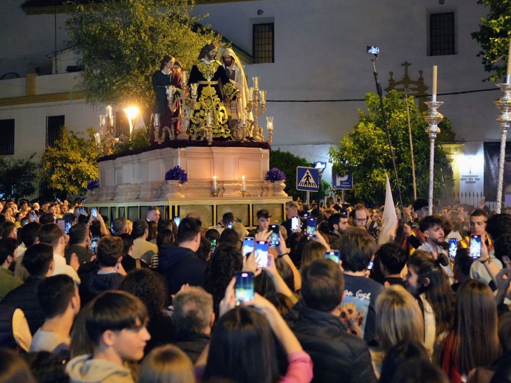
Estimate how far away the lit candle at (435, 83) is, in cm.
852.3
